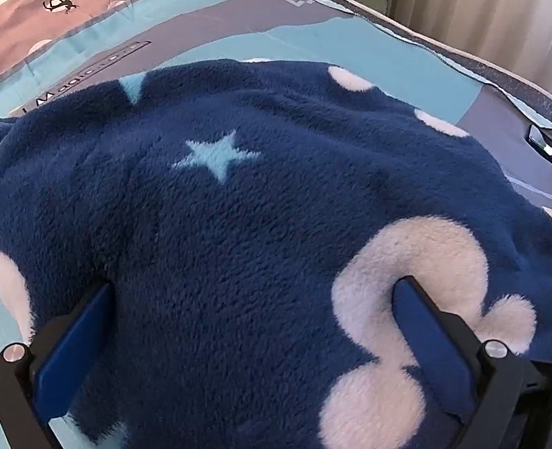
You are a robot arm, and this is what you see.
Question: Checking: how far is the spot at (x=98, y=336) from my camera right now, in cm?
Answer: 9.1 cm

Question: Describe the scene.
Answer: A fuzzy navy fabric with a light blue star and pale rounded patches fills most of the view. Two gripper fingers reach in from the bottom corners. Behind it is a patterned surface with teal, grey and pinkish areas.

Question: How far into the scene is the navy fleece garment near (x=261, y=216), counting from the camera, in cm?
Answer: 10.6 cm

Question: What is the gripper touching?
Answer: Its fingers appear to be pressed into a fuzzy navy fabric.

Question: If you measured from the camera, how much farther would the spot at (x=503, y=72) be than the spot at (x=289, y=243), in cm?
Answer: 38.2 cm

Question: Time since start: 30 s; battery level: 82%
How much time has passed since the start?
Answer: 30 s

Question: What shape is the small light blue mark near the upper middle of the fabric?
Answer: A five-pointed star

